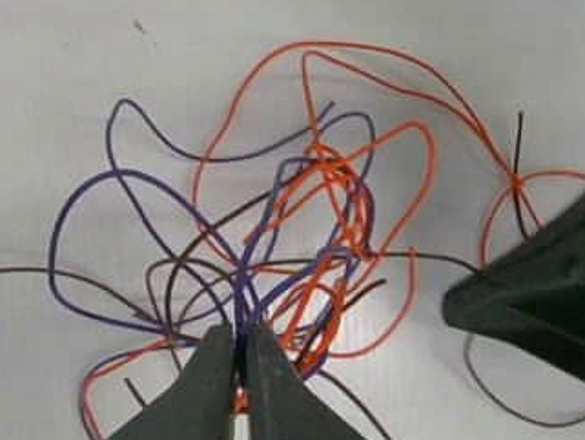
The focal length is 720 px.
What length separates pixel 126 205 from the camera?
31.3cm

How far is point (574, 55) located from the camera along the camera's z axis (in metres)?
0.362

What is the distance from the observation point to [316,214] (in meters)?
0.330

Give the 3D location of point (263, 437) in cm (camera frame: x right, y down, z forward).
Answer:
(-0.4, 2.7, 8.6)

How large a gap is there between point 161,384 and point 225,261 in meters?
0.061

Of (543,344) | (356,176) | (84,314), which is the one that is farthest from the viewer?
(356,176)

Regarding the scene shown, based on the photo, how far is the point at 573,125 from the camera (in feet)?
1.176

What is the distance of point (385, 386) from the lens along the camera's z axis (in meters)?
0.330

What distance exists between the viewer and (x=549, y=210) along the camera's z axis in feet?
1.157

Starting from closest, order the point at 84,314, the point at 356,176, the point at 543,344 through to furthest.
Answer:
the point at 543,344 < the point at 84,314 < the point at 356,176

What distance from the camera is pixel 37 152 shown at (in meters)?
0.308

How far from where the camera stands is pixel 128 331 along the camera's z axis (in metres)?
0.309

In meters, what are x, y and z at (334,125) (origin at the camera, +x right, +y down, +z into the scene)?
(0.017, -0.043, 0.335)

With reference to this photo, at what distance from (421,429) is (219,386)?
0.247 m

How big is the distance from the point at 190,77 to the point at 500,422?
0.709 feet

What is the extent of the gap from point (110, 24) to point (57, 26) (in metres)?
0.023

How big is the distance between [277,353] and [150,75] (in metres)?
0.225

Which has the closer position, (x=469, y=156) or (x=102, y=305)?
(x=102, y=305)

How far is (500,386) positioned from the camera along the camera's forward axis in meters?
0.341

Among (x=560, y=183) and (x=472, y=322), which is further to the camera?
(x=560, y=183)

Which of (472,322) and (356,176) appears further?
(356,176)

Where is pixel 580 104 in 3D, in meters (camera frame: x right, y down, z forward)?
(0.138, -0.056, 0.360)

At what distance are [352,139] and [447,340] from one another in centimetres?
10.4
